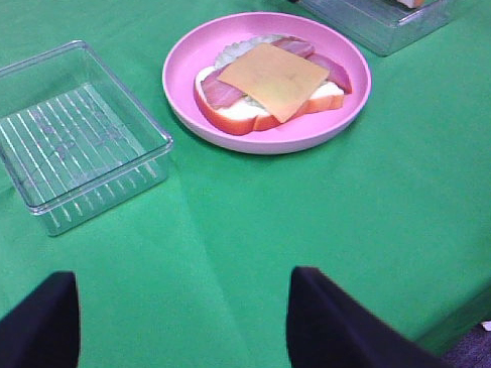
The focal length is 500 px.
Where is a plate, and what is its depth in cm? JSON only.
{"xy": [197, 49], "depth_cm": 56.5}
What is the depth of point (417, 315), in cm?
37.3
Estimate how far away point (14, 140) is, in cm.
50.9
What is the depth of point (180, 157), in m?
0.484
